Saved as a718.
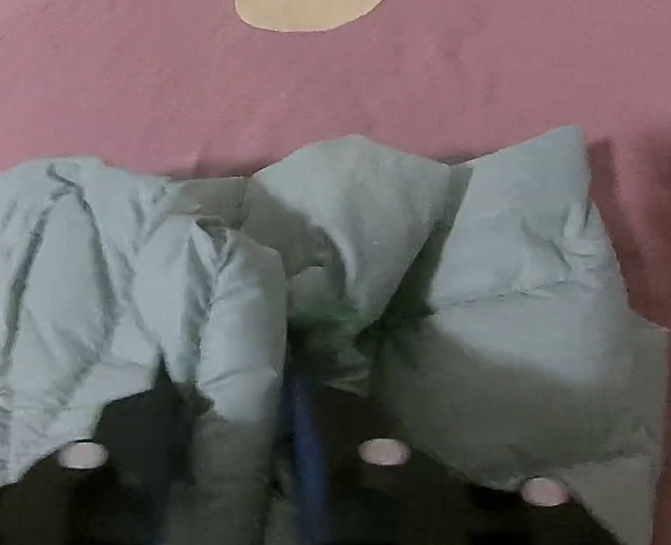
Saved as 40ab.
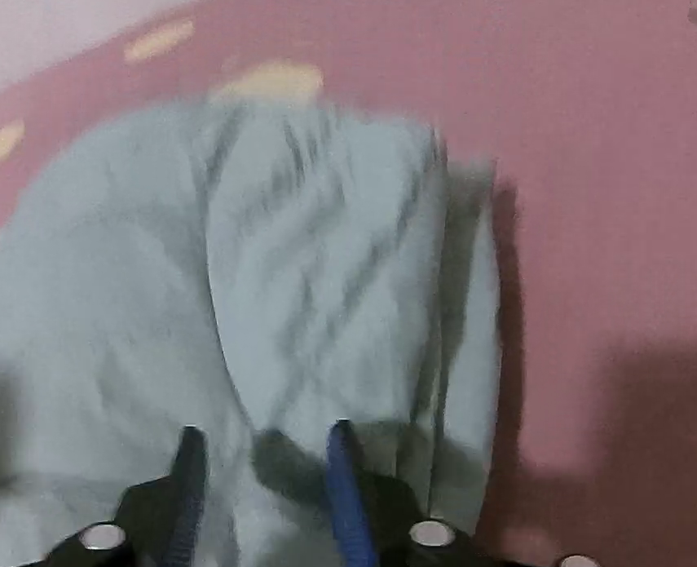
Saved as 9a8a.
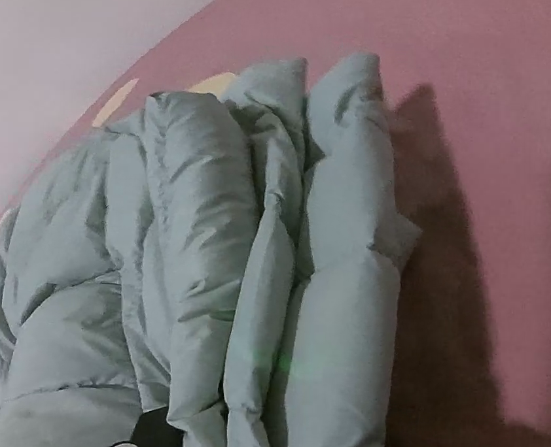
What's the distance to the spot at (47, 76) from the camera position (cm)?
70.7 centimeters.
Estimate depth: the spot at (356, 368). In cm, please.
7.7 centimeters.
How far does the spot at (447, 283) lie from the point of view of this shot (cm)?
12.1 centimeters.
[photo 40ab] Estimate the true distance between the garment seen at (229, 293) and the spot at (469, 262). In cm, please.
9.2 centimeters.
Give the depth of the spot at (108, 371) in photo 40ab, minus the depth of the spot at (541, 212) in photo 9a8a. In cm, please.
6.7 centimeters.
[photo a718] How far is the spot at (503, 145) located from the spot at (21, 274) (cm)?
19.0 centimeters.
